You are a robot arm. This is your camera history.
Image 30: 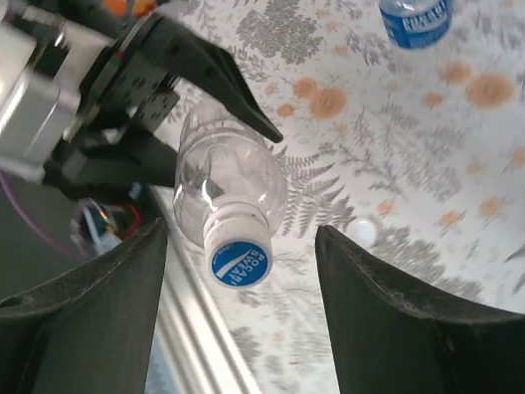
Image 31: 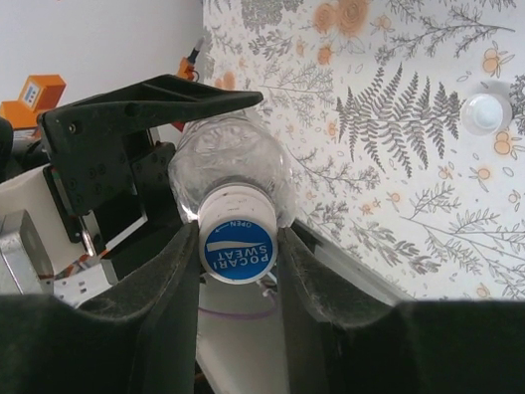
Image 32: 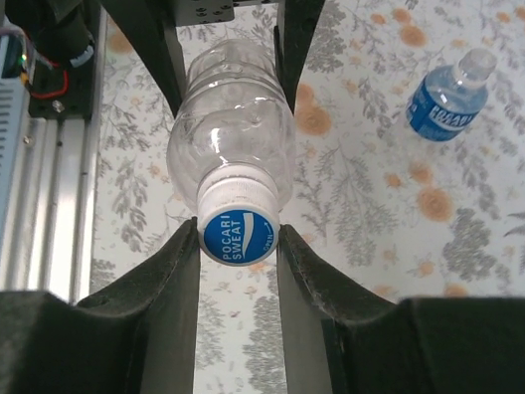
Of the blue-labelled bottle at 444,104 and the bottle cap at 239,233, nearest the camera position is the bottle cap.
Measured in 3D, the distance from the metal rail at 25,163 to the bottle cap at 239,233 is 0.38 m.
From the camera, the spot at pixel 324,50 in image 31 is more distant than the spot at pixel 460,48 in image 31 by 0.13 m.
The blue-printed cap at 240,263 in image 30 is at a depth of 0.17 m.
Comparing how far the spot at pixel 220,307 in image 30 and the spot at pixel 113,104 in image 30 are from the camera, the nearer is the spot at pixel 113,104 in image 30.
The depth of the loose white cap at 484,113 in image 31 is 0.29 m.
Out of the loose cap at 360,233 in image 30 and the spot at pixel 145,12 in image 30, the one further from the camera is the spot at pixel 145,12 in image 30.
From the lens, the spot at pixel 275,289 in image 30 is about 0.44 m away.
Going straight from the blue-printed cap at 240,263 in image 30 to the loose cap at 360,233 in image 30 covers 0.27 m.
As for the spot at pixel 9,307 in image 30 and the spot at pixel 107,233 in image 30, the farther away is the spot at pixel 107,233 in image 30.
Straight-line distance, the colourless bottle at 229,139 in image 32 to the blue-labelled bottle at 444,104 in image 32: 0.28 m.
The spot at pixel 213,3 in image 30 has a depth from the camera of 0.64 m.
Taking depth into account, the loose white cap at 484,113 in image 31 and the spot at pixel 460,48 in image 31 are 0.05 m apart.
